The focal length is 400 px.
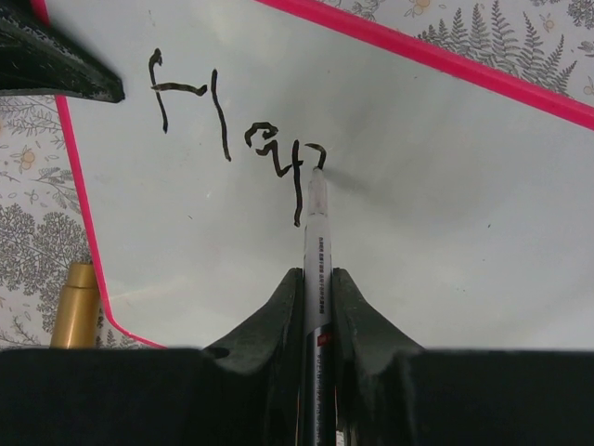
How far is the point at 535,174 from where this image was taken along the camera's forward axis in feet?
0.478

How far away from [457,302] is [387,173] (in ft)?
0.287

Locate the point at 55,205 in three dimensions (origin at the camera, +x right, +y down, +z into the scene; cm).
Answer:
(-21.9, -1.5, 37.4)

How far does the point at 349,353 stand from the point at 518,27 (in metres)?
0.419

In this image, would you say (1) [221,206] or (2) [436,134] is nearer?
(2) [436,134]

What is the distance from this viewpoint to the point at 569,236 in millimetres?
159

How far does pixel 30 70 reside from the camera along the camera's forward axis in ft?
0.552

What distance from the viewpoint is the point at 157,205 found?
222mm

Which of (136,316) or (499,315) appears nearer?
(499,315)

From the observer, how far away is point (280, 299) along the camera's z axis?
109mm

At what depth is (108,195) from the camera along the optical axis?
0.228 m

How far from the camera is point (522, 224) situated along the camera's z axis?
16.2cm

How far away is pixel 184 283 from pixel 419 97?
0.193m

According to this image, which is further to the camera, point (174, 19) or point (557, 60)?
point (557, 60)

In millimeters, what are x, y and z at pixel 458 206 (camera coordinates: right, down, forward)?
(69, -7, 166)

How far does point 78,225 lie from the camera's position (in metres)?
0.373

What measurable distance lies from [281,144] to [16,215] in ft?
1.052

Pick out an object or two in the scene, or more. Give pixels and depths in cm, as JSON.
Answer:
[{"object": "thin marker", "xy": [316, 232], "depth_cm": 14.7}]
